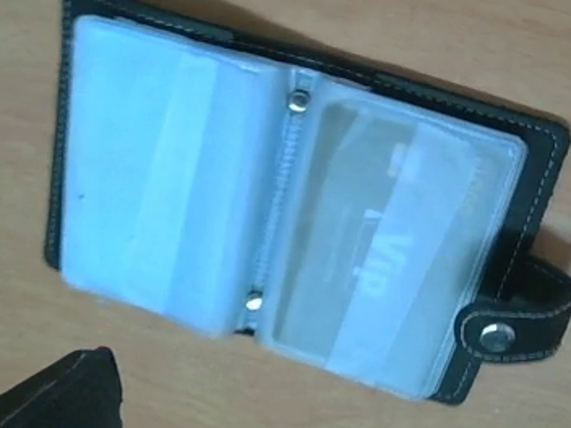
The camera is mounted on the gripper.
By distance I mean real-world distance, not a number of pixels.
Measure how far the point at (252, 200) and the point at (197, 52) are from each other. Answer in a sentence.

The distance of the point at (252, 200) from the point at (197, 52) is about 47 mm.

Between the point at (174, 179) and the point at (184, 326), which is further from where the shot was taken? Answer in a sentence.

Depth comparison of the point at (184, 326) and the point at (174, 179): the farther is the point at (184, 326).

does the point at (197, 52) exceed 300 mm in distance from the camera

No

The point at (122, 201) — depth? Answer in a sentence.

The z-distance from the camera to the point at (122, 201) is 208 mm.

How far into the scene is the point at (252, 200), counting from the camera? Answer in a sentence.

The camera sees the point at (252, 200) at a depth of 199 mm.

